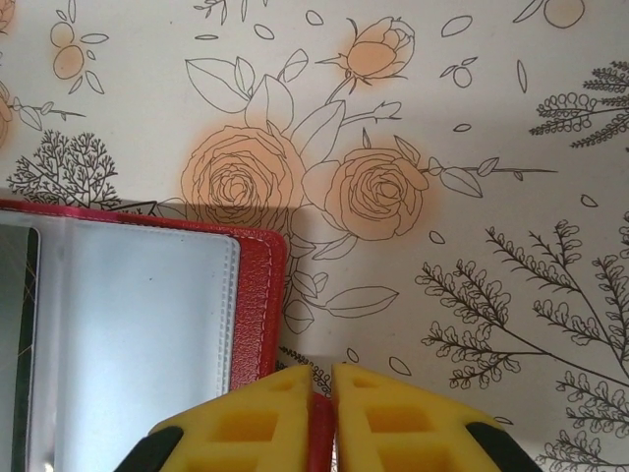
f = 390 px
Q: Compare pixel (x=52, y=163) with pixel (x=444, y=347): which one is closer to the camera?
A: pixel (x=444, y=347)
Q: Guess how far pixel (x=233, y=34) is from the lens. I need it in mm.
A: 116
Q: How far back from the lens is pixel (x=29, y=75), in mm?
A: 134
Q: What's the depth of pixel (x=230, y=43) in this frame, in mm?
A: 117
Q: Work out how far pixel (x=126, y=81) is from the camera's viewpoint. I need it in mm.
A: 125
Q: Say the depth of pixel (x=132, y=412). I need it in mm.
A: 116
